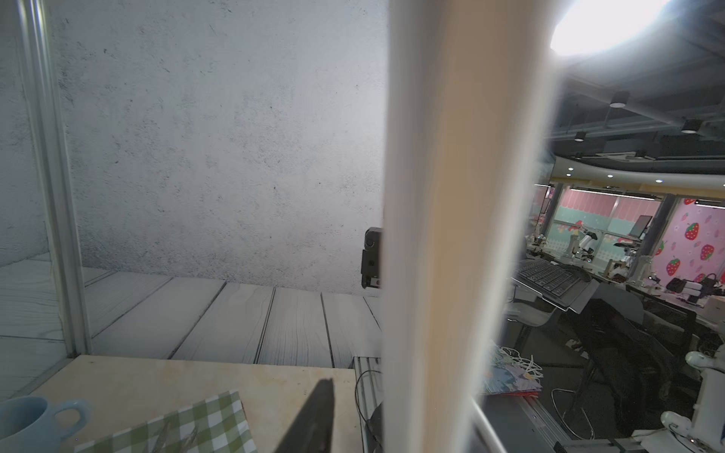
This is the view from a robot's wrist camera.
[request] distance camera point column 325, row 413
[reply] It's about 7.8 cm away.
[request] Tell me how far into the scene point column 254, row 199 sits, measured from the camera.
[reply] 62.6 cm or so.
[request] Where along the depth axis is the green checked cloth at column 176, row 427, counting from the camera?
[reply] It's roughly 50.0 cm from the lens.
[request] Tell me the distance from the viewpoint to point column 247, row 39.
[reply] It's about 53.0 cm away.
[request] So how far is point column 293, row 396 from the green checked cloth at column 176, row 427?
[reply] Best guess: 23.5 cm.
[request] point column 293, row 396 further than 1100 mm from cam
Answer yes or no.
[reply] no
